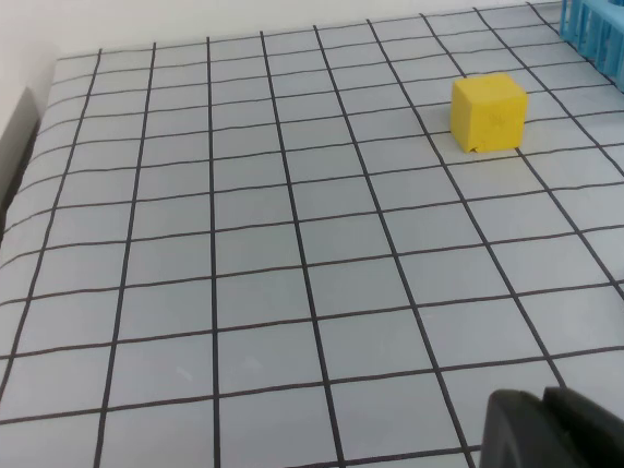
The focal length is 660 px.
- the yellow cube located at (488, 112) distance to camera: 41.4 cm
- the yellow cube located at (488, 112) real width: 4.8 cm
